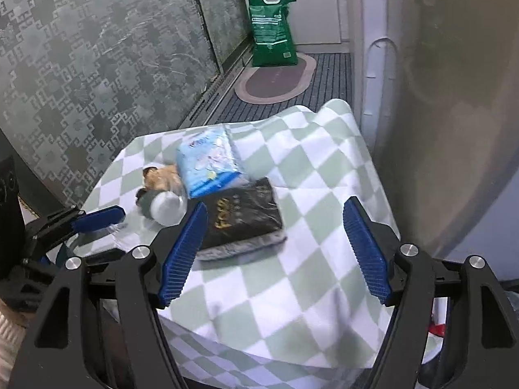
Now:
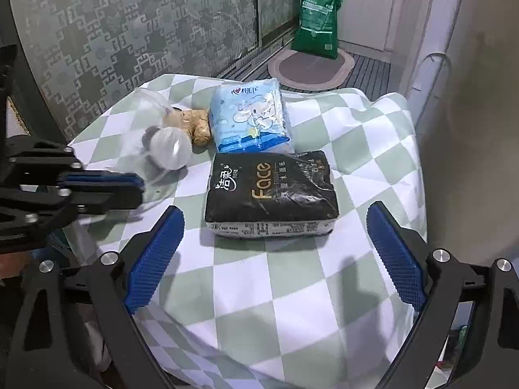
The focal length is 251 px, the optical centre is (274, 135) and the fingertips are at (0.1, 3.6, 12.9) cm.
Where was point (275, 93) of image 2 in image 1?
[223, 137]
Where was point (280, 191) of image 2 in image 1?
[236, 219]
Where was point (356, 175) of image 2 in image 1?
[302, 187]
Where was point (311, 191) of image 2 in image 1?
[259, 213]
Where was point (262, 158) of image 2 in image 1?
[220, 195]
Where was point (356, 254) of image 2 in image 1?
[307, 253]
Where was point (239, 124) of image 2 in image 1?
[200, 171]
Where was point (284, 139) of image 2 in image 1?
[237, 174]
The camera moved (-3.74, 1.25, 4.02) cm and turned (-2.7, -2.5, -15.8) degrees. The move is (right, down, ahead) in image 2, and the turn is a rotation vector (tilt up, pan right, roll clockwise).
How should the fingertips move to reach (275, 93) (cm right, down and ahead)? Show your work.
Match in image 1: (223, 137)
Lens distortion: small
With the camera's turn undone = (223, 137) rotated by (2.7, 2.5, 15.8) degrees = (237, 113)
Disparity in x = 237 - 275 = -38 px
Pixels from centre = 237 - 274 = -37 px
Depth = (focal length × move right - pixels from centre × move ahead) / disparity = (251 × (-3.74) - (-37) × 4.02) / (-38) = (-938.74 - (-148.74)) / (-38) = -790 / (-38) = 20.8 cm
Right of the camera = (x - centre x) × depth / focal length = (275 - 274) × 20.8 / 251 = 0.1 cm
Down from the camera = (y - centre y) × depth / focal length = (93 - 135) × 20.8 / 251 = -3.5 cm
Offset = (right, down, depth) - fingertips = (0.1, -3.5, 20.8) - (0.1, 3.6, 12.9) = (0.0, -7.1, 7.9) cm
Between the fingers? no
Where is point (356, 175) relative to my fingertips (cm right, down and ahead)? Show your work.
Match in image 1: (302, 187)
Lens distortion: too large to triangulate
Depth by eye ≈ 16.8 cm
Right of the camera ≈ 5.8 cm
Down from the camera ≈ 2.8 cm
Offset = (right, down, depth) - fingertips = (5.8, 2.8, 16.8) - (0.1, 3.6, 12.9) = (5.7, -0.8, 3.9) cm
Between the fingers? no
